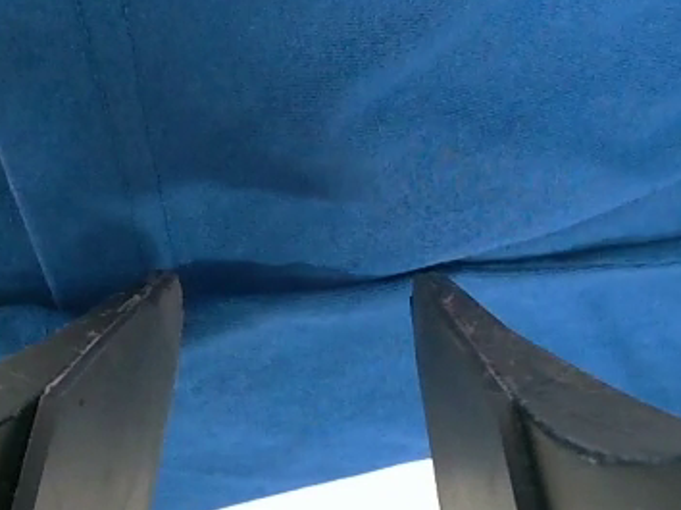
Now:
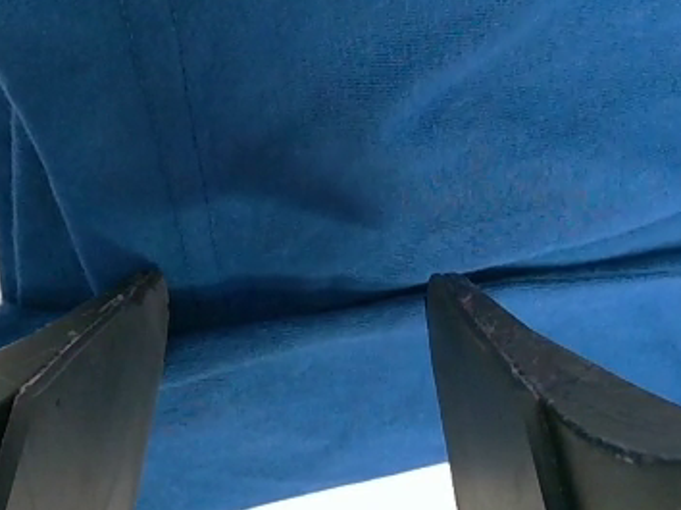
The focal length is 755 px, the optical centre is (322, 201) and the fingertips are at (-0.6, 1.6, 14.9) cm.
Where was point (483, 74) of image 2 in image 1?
[424, 72]
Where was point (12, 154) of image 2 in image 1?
out of view
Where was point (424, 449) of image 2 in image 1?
[386, 447]
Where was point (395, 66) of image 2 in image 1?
[339, 65]
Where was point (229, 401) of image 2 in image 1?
[192, 394]
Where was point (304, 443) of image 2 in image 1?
[266, 439]
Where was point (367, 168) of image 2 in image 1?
[317, 164]
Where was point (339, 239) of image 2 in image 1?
[293, 233]
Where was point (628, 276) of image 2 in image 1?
[574, 268]
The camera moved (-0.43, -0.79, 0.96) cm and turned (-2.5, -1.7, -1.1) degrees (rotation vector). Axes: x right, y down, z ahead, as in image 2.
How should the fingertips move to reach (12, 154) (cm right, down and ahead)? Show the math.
Same point in image 1: out of view, so can't triangulate
Estimated depth ≈ 13.1 cm
Right of the camera = (x - centre x) * depth / focal length = (12 - 322) * 13.1 / 755 = -5.4 cm
Down from the camera = (y - centre y) * depth / focal length = (154 - 201) * 13.1 / 755 = -0.8 cm
Offset = (right, down, depth) - fingertips = (-5.4, -0.8, 13.1) - (-0.6, 1.6, 14.9) = (-4.8, -2.4, -1.8) cm
Between the fingers? no
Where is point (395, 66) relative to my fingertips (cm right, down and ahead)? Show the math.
Same point in image 1: (339, 65)
Lens distortion: small
With the camera's turn undone = (339, 65) rotated by (2.5, 1.7, 1.1) degrees = (365, 31)
Shift in y = 31 - 66 = -35 px
Pixels from centre = 31 - 201 = -170 px
Depth = (focal length * move down - pixels from centre * move ahead) / shift = (755 * (-0.79) - (-170) * 0.96) / (-35) = (-596.45 - (-163.2)) / (-35) = -433.25 / (-35) = 12.4 cm
Right of the camera = (x - centre x) * depth / focal length = (395 - 322) * 12.4 / 755 = 1.2 cm
Down from the camera = (y - centre y) * depth / focal length = (66 - 201) * 12.4 / 755 = -2.2 cm
Offset = (right, down, depth) - fingertips = (1.2, -2.2, 12.4) - (-0.6, 1.6, 14.9) = (1.8, -3.8, -2.5) cm
Between the fingers? no
